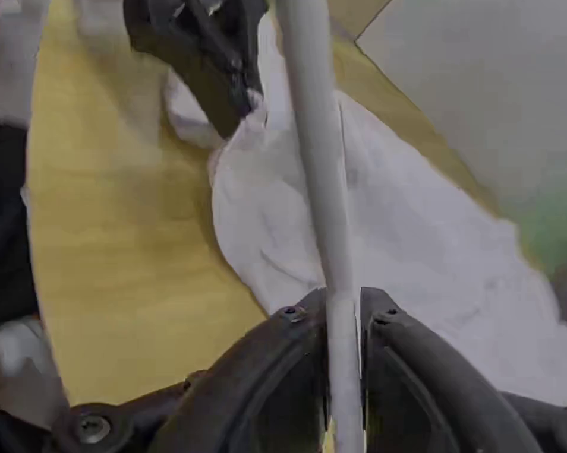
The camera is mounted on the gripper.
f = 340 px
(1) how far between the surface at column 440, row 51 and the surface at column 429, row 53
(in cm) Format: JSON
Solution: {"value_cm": 3.1}
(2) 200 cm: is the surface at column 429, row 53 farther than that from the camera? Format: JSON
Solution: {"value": false}
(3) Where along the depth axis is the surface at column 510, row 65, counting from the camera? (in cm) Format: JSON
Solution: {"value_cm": 57.3}
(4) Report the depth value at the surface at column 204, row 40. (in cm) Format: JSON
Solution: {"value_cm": 16.0}
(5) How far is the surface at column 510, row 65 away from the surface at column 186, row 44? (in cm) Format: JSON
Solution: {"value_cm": 74.6}
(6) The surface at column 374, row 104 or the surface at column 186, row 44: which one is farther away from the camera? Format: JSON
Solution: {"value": "surface at column 374, row 104"}
